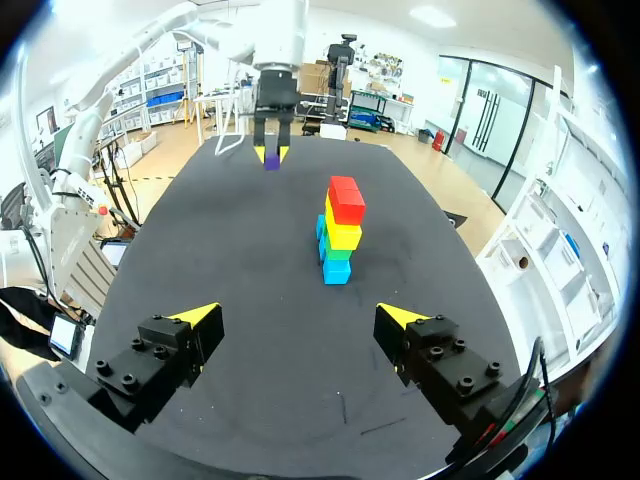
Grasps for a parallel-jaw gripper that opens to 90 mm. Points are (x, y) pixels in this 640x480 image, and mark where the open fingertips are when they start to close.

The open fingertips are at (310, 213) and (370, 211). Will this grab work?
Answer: Yes

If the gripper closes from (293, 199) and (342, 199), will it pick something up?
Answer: No

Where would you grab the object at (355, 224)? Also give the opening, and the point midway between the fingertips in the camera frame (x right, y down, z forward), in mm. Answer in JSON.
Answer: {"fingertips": [[313, 212], [370, 214]], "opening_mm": 75, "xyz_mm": [45, -24, 259]}

